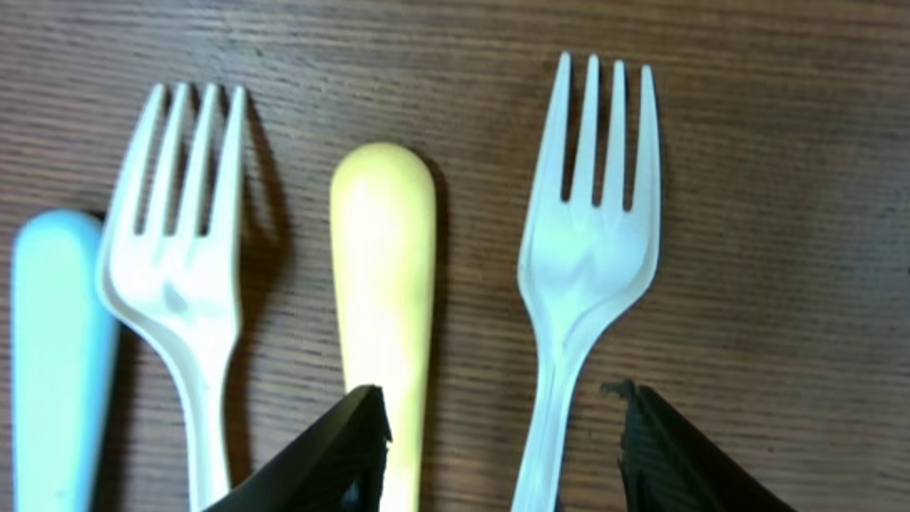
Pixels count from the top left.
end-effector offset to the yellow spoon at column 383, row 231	2.5 cm to the left, 2.0 cm up, 3.1 cm forward.
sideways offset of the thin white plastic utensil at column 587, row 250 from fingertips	1.8 cm to the right.
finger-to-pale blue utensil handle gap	9.8 cm.
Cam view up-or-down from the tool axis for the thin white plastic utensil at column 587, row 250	Up.
